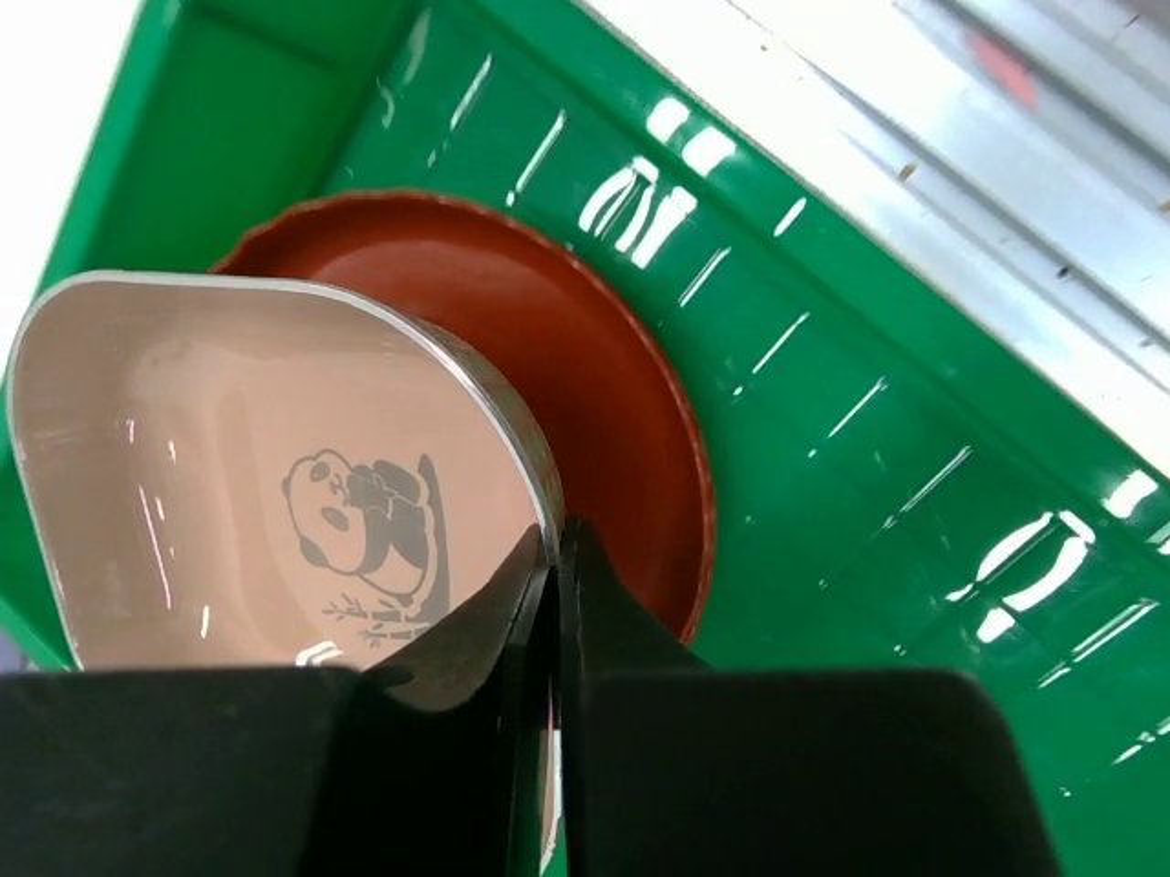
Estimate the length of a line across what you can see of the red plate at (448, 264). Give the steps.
Actual size: about 13.7 cm
Edges: (315, 201), (714, 516)
Apparent size = sqrt((714 - 315)^2 + (516 - 201)^2) = 508 px
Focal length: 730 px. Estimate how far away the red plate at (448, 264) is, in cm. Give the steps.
Distance from the camera = focal length * actual size / apparent size = 730 * 13.7 / 508 = 19.7 cm
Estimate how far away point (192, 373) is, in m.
0.180
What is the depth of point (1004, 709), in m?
0.193
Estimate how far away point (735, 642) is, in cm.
21.3
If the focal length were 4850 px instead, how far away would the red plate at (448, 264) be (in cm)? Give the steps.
Distance from the camera = focal length * actual size / apparent size = 4850 * 13.7 / 508 = 130.8 cm
